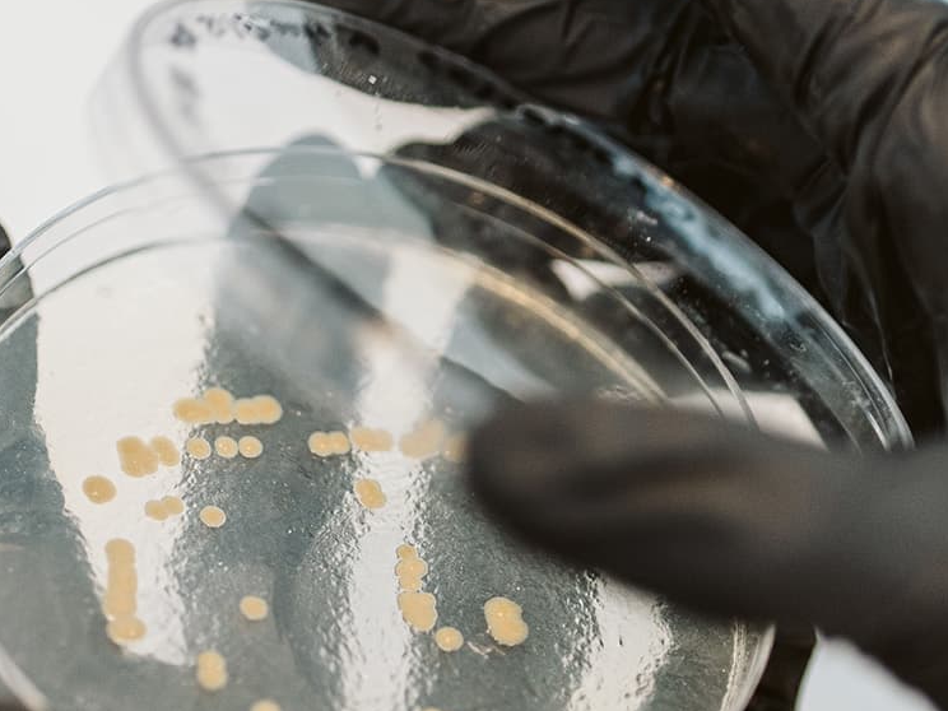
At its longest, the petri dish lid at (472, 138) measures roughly 9.1cm.
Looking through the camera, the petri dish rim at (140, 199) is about 42.3cm away.
